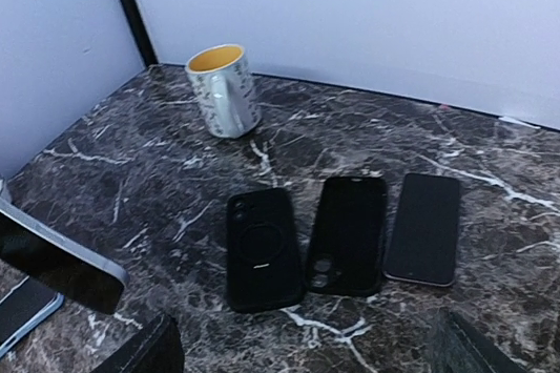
Query: The black phone case at (265, 272) closer than 23 in to the fingertips? (Y/N)
Result: Y.
Query: quick check: the light blue case at (57, 302) left or right of the tool tip
Tell me briefly.
Result: Going by the photo, left.
Query: Is the gripper going to be short of the light blue case at (57, 302) even after moving 4 in in the direction it points? (Y/N)
Result: Y.
